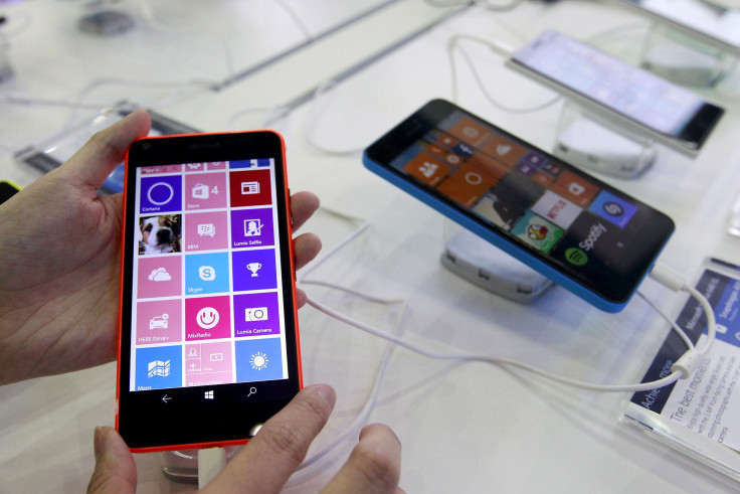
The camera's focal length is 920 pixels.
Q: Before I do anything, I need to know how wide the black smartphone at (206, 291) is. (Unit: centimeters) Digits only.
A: 7.2
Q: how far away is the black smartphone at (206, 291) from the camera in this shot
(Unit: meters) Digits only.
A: 0.382
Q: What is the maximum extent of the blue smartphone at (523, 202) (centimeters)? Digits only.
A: 13.7
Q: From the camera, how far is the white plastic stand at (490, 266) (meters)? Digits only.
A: 0.431
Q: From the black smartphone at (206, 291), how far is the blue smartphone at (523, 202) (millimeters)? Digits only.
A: 150
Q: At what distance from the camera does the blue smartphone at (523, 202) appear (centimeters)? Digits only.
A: 42.3
